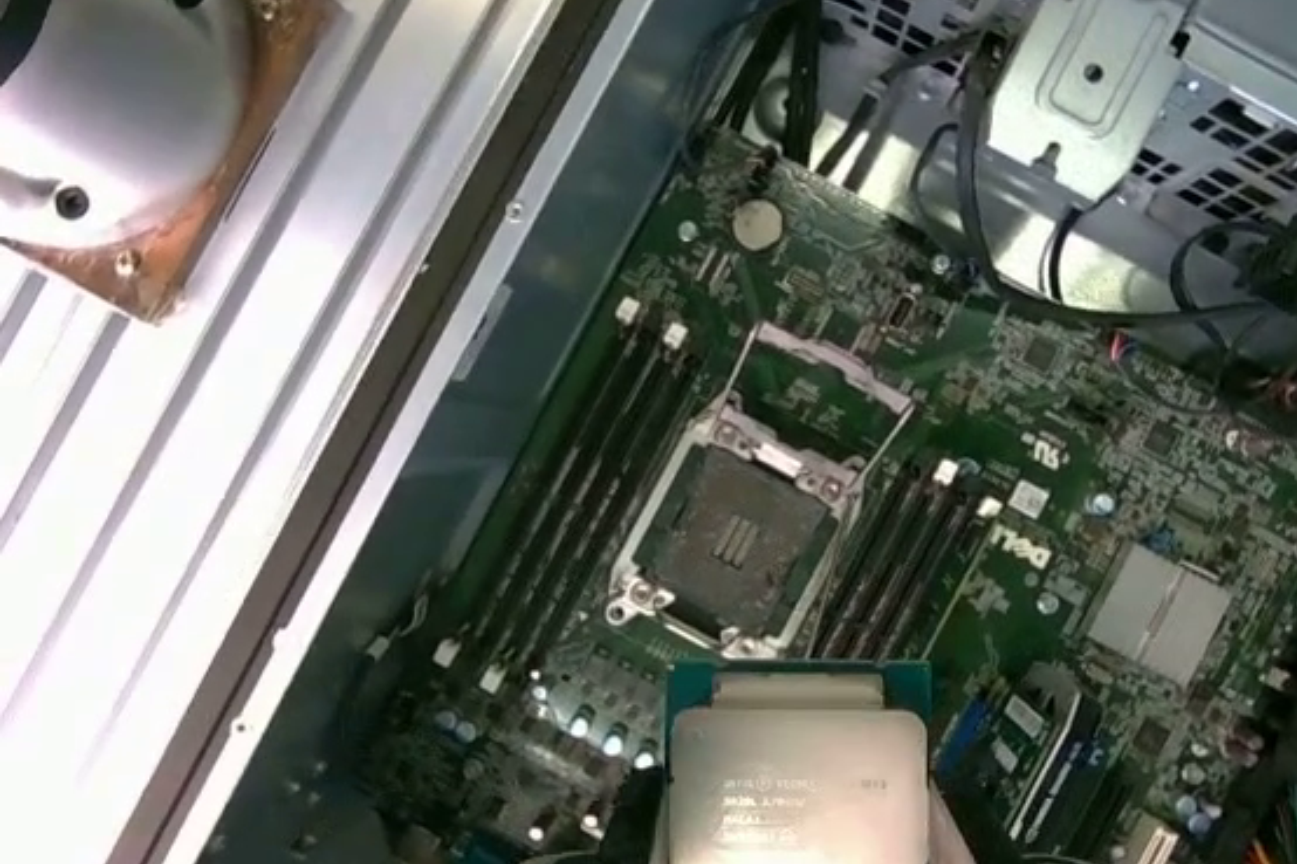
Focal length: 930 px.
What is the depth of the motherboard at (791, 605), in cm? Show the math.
Physical size ≈ 30.7 cm
Endpoints: (518, 460), (1212, 830)
Apparent size = √((1212 − 518)² + (830 − 460)²) = 786 px
Distance from the camera = focal length × physical size / apparent size = 930 × 30.7 / 786 = 36.3 cm
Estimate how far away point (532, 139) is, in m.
0.218
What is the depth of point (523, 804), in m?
0.365
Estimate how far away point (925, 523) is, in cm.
36.1
